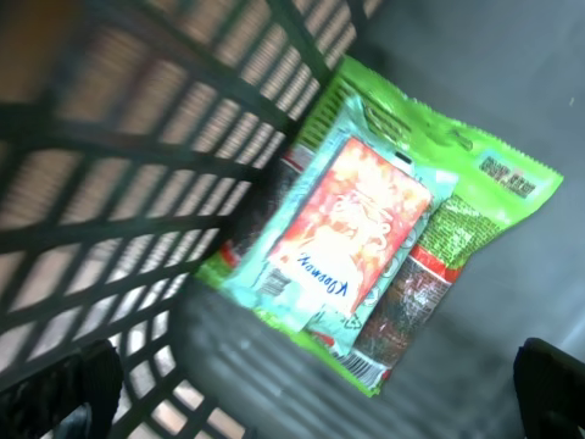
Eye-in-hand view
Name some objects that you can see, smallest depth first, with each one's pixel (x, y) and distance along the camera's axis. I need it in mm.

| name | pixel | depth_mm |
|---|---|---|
| green plastic food package | [336, 240] | 216 |
| green plastic food package | [499, 187] | 228 |

